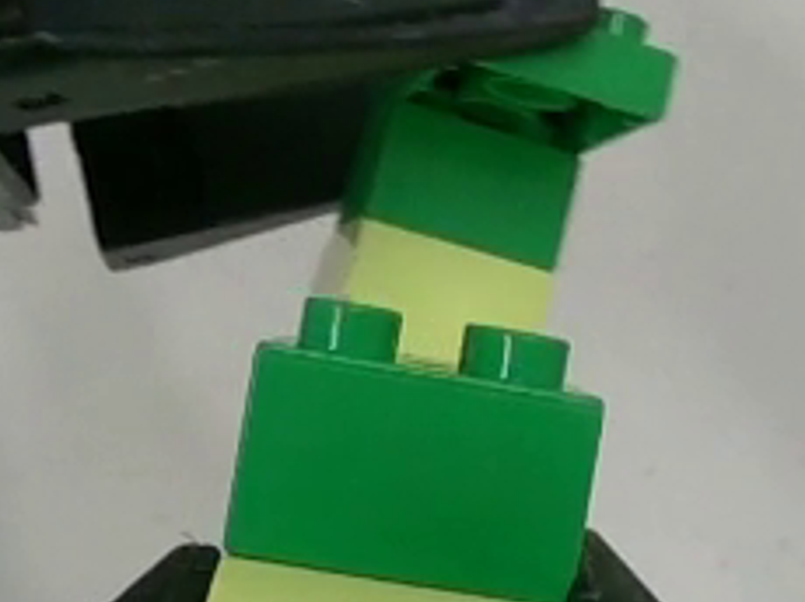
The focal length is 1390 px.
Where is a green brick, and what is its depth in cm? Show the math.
Position in the image: (383, 467)
Endpoints: (247, 421), (592, 479)
Span in the image = √((592 − 247)² + (479 − 421)²) = 350 px
Actual span ≈ 3.2 cm
Depth = focal length × actual span ÷ span in the image = 1390 × 3.2 ÷ 350 = 12.7 cm
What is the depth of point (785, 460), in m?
0.461
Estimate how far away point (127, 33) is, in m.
0.164
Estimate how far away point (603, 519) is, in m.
0.468
